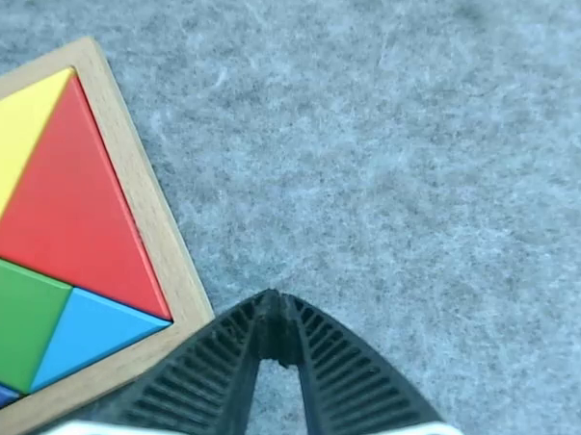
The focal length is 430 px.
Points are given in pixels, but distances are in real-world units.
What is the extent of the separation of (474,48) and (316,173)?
0.234 feet

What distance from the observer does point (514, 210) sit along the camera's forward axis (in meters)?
0.137

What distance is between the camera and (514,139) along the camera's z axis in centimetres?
14.2

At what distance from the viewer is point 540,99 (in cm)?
14.4

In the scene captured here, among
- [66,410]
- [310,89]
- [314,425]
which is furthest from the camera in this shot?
[310,89]

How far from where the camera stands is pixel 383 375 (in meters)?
0.092

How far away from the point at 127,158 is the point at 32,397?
0.078m

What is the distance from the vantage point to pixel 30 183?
0.146 m

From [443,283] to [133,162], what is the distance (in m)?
0.107

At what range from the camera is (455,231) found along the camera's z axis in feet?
0.451

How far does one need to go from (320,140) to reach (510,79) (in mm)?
68

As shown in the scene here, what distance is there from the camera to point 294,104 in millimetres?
153

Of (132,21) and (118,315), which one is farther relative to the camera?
(132,21)

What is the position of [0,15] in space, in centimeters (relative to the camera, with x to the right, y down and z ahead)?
(-11.5, -8.0, 17.6)

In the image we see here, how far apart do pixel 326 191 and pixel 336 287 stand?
0.104 ft

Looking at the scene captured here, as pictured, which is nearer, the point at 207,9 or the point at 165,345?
the point at 165,345

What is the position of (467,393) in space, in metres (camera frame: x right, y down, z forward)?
(0.052, 0.052, 0.126)

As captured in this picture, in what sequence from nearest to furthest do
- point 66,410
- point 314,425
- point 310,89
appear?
point 314,425 → point 66,410 → point 310,89

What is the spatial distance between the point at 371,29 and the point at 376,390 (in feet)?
0.409

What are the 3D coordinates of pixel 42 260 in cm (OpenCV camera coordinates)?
(-7.7, 1.3, 14.0)

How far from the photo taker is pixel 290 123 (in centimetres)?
15.2

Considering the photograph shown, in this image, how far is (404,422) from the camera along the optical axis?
81 mm

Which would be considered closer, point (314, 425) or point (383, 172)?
point (314, 425)
